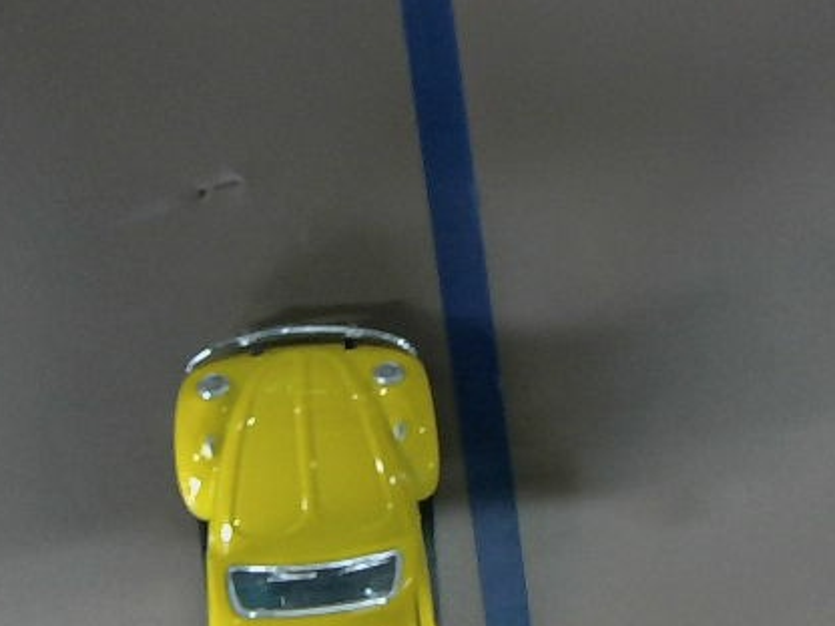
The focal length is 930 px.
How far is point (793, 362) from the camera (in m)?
0.204
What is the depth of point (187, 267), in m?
0.184
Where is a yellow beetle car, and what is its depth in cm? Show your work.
Location: (306, 426)
Edges: (207, 578), (427, 568)
Size in the image = √((427 - 207)² + (578 - 568)²) = 220 px
True size ≈ 3.9 cm
Depth = focal length · true size / size in the image = 930 · 3.9 / 220 = 16.5 cm
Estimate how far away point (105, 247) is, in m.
0.181
